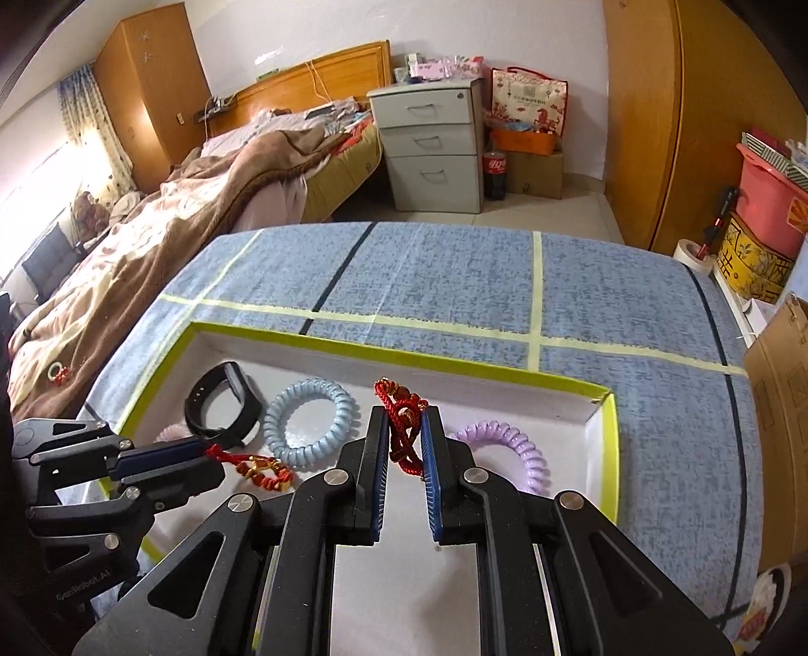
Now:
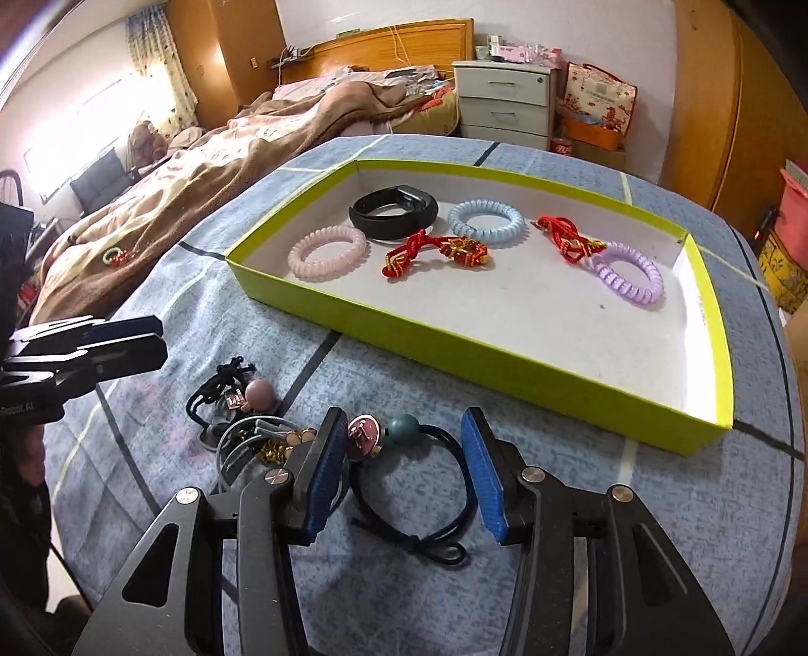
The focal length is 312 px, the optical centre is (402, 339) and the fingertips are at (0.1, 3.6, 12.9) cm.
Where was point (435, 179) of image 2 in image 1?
[264, 347]
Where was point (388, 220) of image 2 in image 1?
[207, 433]
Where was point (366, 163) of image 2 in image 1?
[202, 325]
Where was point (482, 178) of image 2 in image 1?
[305, 345]
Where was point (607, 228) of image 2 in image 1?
[485, 395]
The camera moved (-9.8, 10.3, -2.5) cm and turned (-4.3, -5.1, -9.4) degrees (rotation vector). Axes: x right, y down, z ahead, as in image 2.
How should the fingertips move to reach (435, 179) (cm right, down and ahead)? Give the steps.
Same point in image 1: (264, 347)
Lens distortion: too large to triangulate
Estimated depth ≈ 22.1 cm
Right of the camera ≈ 2.6 cm
Down from the camera ≈ -12.6 cm
From the fingertips = (right, down, depth) - fingertips = (2.6, -12.6, 22.1) - (0.1, 3.6, 12.9) = (2.5, -16.2, 9.2) cm
If I closed now, would that point be between the fingertips? no
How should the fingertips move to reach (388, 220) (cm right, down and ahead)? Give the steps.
Same point in image 1: (207, 433)
Lens distortion: too large to triangulate
Estimated depth ≈ 18.8 cm
Right of the camera ≈ -0.9 cm
Down from the camera ≈ -7.6 cm
From the fingertips = (right, down, depth) - fingertips = (-0.9, -7.6, 18.8) - (0.1, 3.6, 12.9) = (-1.0, -11.2, 5.9) cm
If I closed now, would that point be between the fingertips? no
